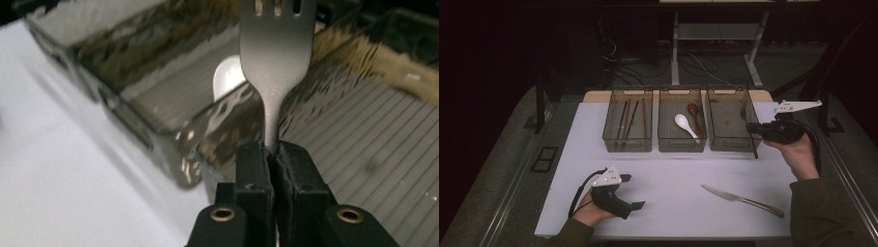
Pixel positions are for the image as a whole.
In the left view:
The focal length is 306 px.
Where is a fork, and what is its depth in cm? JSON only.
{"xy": [275, 41], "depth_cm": 7.8}
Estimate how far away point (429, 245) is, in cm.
22.4
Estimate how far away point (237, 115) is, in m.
0.251
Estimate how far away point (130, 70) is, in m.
0.358
